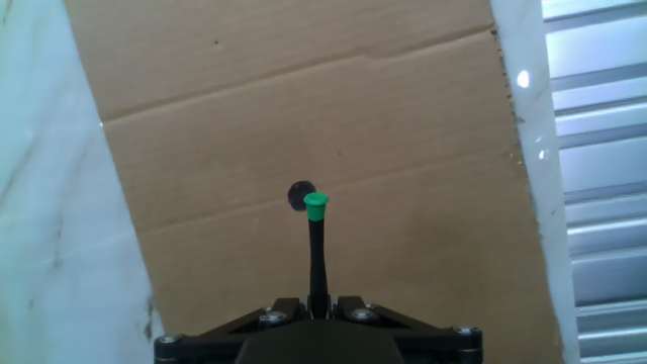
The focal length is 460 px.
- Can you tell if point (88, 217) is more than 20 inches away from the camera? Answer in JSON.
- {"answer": false}
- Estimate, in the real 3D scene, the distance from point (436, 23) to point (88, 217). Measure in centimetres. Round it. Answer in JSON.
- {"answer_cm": 30}
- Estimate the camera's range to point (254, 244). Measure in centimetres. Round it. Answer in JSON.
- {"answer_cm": 34}
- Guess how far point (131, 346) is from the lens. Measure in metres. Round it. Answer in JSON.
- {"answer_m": 0.37}
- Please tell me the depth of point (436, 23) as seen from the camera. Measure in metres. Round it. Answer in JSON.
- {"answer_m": 0.31}
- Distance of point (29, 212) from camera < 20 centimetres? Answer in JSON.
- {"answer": false}
